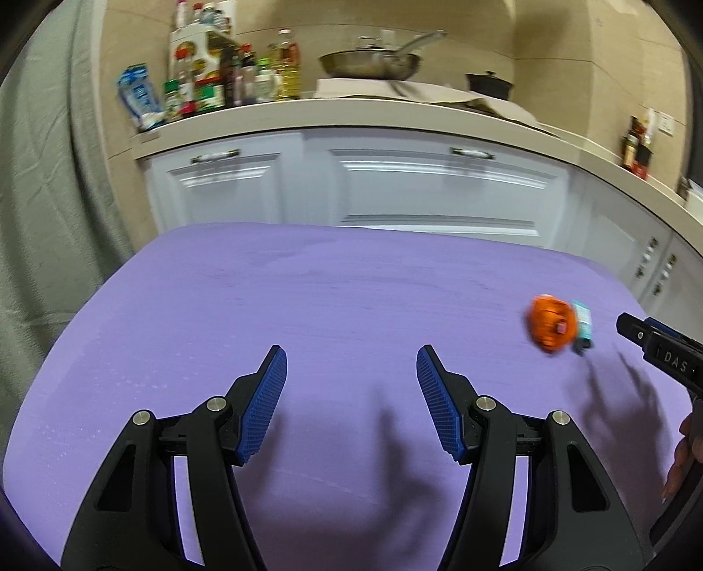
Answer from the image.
distance from camera to the tube at (582, 325)? Tell me briefly.
Answer: Somewhere near 0.198 m.
Depth of pixel (384, 82) from the viewer? Answer in a sentence.
Answer: The depth is 0.598 m.
Calculate the distance from the orange wrapper at (552, 324) to pixel (384, 82). Tell me briefly.
Answer: roughly 0.730 m
Give the range difference of pixel (554, 125) relative to the orange wrapper at (552, 324). Tell me briefly.
Answer: Estimated 0.528 m.
Order pixel (320, 96) and pixel (574, 269) by distance to the camera: which is closest? Answer in a sentence.
Answer: Pixel (574, 269) is closest.
What's the depth of pixel (261, 190) in this frame? Tell me briefly.
Answer: Looks like 0.574 m.
How much distance separates the camera from pixel (530, 125)? Tell me briefly.
Answer: Maybe 0.598 m.
What distance separates pixel (530, 125) from the tube at (582, 325)? Tell me briefly.
Answer: Straight line: 0.740 m.
